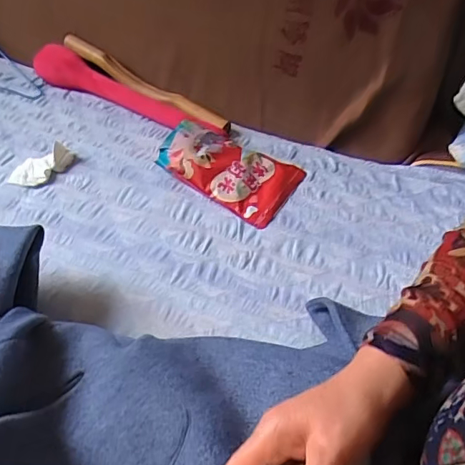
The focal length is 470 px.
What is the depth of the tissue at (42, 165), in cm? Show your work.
Edge pixels: (11, 184), (68, 147)
Physical size ≈ 11.0 cm
Size in the image = √((68 - 11)² + (184 - 147)²) = 68 px
Depth = focal length × physical size / size in the image = 470 × 11.0 / 68 = 76.0 cm
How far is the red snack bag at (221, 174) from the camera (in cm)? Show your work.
Edge pixels: (172, 130), (285, 202)
Physical size ≈ 21.1 cm
Size in the image = √((285 - 172)² + (202 - 130)²) = 134 px
Depth = focal length × physical size / size in the image = 470 × 21.1 / 134 = 74.0 cm
